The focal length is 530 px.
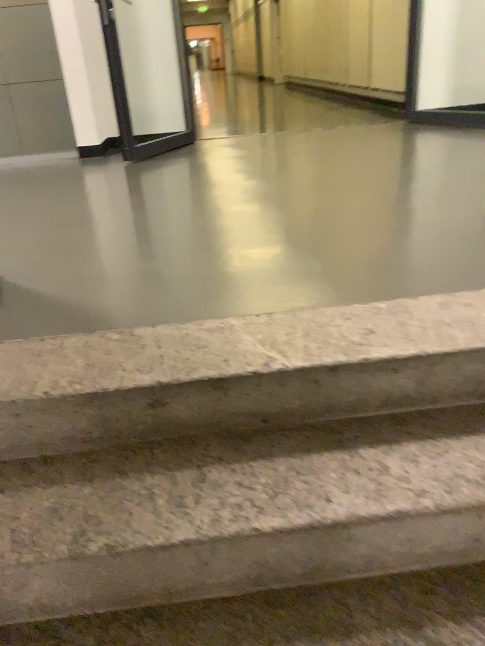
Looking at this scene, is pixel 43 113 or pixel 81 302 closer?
pixel 81 302

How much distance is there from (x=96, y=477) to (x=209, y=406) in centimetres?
28

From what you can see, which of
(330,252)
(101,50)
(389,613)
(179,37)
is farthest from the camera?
(179,37)

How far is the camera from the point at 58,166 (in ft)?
13.5

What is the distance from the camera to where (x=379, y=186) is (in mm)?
2607

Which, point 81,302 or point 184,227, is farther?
point 184,227

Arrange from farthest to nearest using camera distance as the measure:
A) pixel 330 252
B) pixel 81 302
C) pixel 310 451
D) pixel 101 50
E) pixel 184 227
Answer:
pixel 101 50 > pixel 184 227 > pixel 330 252 > pixel 81 302 > pixel 310 451

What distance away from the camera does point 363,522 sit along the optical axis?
3.34 feet

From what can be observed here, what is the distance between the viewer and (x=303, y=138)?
427 centimetres

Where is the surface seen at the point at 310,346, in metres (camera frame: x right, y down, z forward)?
(0.17, 0.07, 1.27)

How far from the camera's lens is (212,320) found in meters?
1.45

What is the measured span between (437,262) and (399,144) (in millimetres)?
2305

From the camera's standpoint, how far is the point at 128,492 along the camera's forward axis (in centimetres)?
109

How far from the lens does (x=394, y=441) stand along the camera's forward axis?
1176 millimetres

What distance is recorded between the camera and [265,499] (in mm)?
1045

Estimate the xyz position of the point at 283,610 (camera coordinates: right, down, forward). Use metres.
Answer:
(0.08, 0.56, 1.00)

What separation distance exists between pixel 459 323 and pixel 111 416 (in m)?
0.86

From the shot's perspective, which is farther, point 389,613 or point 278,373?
point 278,373

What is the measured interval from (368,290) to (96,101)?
3.44 metres

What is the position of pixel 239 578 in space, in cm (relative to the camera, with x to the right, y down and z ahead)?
(0, 51, 103)

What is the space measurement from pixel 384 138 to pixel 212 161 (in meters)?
1.34

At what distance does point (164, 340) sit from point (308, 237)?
86 cm

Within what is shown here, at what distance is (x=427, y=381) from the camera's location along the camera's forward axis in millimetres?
1200
